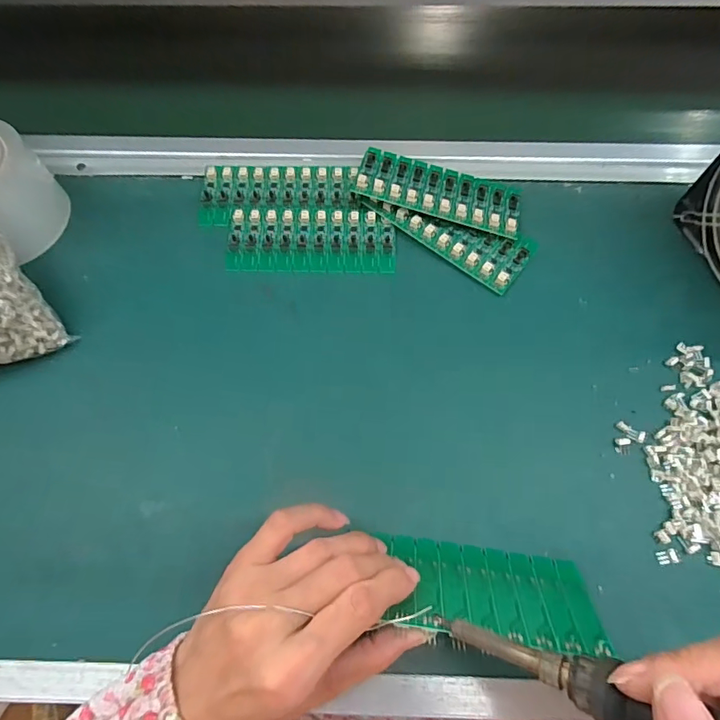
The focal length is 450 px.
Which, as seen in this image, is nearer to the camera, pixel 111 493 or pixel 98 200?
pixel 111 493

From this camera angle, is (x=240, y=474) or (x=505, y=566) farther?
(x=240, y=474)

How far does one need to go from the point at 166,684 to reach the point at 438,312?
27.7 cm

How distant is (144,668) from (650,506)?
12.10 inches

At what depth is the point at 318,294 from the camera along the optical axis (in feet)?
1.158

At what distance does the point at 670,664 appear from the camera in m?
0.155

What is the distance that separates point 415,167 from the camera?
38.5 centimetres

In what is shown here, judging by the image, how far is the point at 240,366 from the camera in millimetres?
329

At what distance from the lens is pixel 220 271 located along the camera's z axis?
36.3cm

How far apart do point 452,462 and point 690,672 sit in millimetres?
163

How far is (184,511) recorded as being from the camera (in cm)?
29.2

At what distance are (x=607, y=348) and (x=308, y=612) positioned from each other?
273 millimetres

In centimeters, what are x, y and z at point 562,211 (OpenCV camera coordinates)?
(17.2, -12.6, 37.9)

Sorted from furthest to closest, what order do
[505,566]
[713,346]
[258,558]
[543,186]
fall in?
[543,186]
[713,346]
[505,566]
[258,558]

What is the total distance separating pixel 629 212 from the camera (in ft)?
1.244

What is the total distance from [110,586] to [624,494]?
329mm

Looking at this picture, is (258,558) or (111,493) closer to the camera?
(258,558)

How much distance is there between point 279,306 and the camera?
1.144ft

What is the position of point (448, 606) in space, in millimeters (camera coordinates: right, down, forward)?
(46, 128, 232)

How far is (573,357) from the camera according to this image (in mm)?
326

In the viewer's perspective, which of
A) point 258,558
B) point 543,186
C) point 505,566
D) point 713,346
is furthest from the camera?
point 543,186

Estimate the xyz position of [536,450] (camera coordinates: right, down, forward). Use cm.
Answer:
(12.0, 6.1, 30.3)

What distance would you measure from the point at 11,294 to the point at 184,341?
11.4 centimetres
